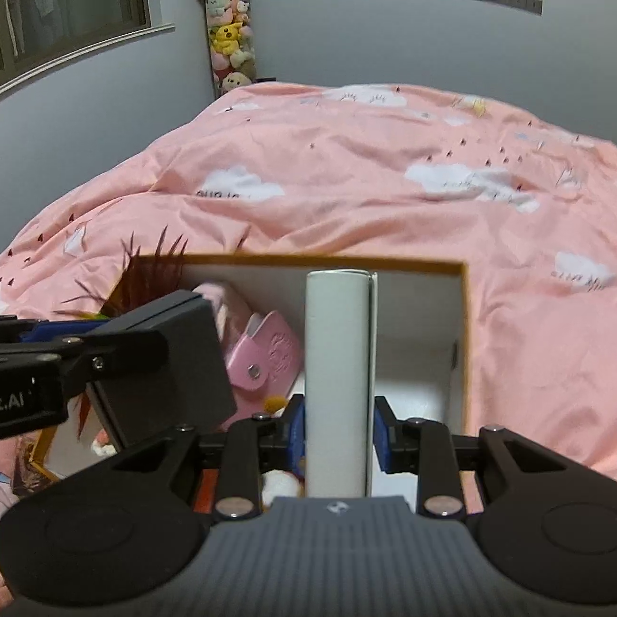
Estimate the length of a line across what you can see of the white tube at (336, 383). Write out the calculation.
True size ≈ 2.3 cm
Opposite edges: (304, 384), (368, 383)
Apparent size = √((368 - 304)² + (384 - 383)²) = 64 px
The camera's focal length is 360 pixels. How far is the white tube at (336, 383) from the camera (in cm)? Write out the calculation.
Distance = focal length · true size / apparent size = 360 · 2.3 / 64 = 12.9 cm
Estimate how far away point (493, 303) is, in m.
0.345
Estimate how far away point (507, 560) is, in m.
0.041
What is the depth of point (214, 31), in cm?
145.7
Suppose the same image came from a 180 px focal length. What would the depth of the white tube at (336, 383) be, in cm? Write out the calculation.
Distance = focal length · true size / apparent size = 180 · 2.3 / 64 = 6.5 cm
